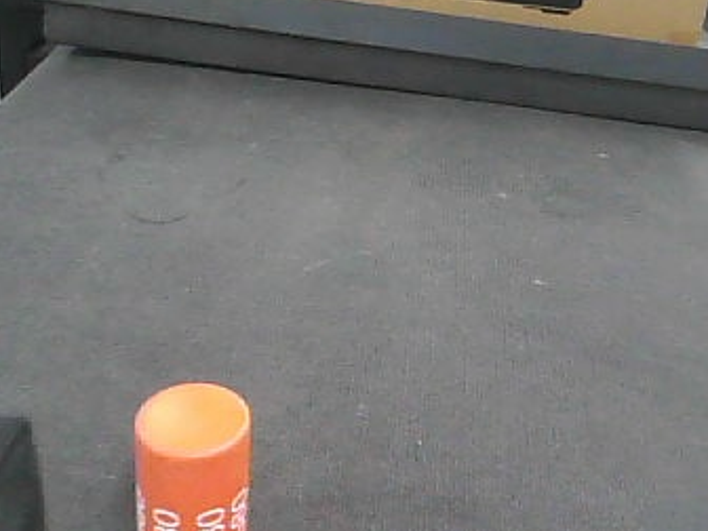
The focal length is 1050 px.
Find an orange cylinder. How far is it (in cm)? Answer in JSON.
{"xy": [194, 492], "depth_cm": 40.0}
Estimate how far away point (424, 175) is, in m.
0.782
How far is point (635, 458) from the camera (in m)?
0.538
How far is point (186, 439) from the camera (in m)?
0.400
